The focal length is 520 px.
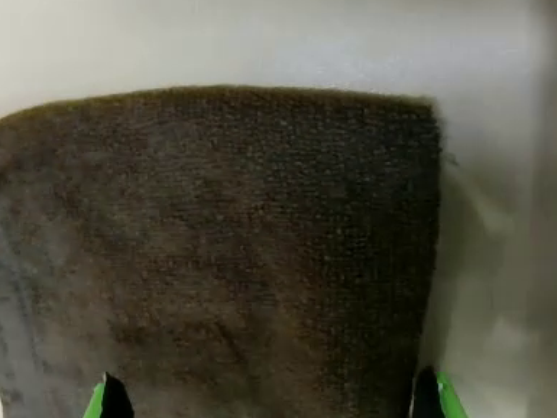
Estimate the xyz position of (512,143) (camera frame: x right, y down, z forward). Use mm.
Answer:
(59, -17, 125)

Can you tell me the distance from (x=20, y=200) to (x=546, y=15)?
160 mm

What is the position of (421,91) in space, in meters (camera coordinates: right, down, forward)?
(0.036, -0.029, 0.127)

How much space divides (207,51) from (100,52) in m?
0.034

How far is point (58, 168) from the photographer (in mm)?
148

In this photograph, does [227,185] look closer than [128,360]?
Yes

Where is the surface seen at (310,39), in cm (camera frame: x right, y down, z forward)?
(0.8, -4.3, 12.9)

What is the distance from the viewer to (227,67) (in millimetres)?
136

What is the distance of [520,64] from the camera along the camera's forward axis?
0.119m

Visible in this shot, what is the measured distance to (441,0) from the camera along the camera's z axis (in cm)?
11.9

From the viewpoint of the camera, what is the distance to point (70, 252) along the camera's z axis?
0.157 metres

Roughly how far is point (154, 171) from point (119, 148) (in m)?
0.012

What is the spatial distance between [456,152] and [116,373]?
12.8cm

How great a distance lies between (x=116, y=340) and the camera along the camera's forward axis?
0.163 metres

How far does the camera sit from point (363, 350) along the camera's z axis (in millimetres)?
144

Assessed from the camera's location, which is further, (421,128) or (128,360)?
(128,360)

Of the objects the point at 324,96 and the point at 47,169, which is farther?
the point at 47,169

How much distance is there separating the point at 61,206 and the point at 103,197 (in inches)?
0.64

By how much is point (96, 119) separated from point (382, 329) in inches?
3.87

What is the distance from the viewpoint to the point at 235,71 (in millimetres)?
136

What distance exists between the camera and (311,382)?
151mm
